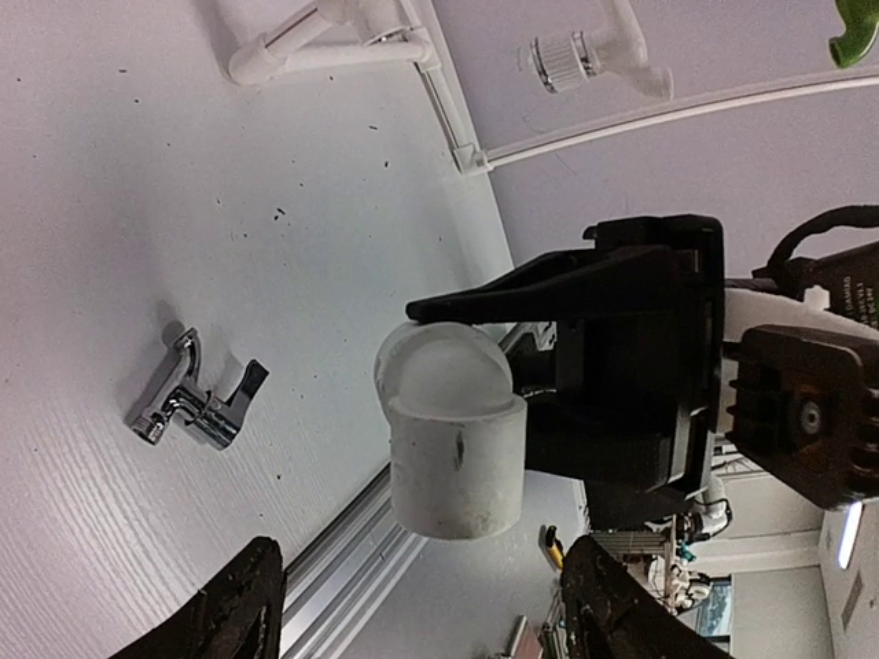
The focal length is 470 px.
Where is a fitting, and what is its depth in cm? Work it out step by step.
Location: (451, 446)
Endpoints: (390, 432), (525, 432)
Apparent size = 525 − 390 = 135 px
Real size ≈ 3.1 cm
Depth = focal length × real size ÷ apparent size = 470 × 3.1 ÷ 135 = 10.8 cm
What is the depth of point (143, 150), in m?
0.265
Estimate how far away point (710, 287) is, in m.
0.135
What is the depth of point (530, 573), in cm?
69.3
